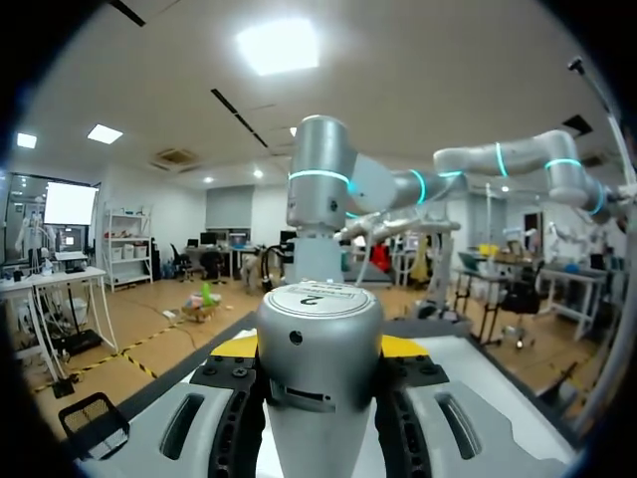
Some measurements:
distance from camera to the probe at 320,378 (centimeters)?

6.5 cm.

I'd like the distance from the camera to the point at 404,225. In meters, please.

1.386 m.

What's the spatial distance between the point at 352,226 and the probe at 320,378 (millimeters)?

1535 mm.

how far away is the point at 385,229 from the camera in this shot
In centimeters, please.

144.9 cm.

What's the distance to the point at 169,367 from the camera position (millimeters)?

1128 mm.

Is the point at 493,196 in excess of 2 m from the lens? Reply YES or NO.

YES.

